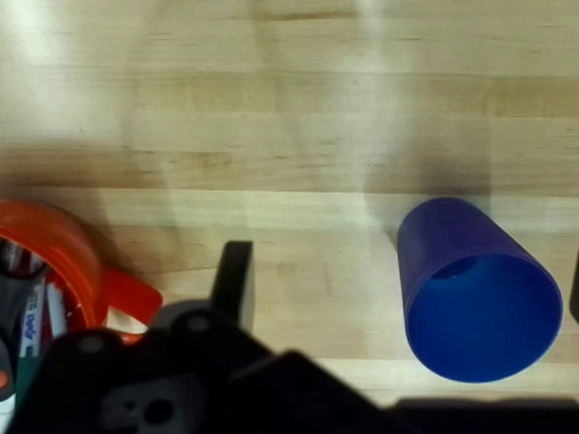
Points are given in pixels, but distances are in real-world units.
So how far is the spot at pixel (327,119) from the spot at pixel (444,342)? About 15.3 cm.
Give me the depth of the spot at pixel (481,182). About 37.9 cm.
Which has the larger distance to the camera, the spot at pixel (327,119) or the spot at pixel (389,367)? The spot at pixel (389,367).
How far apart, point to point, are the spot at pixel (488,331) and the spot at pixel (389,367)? About 10.8 cm.
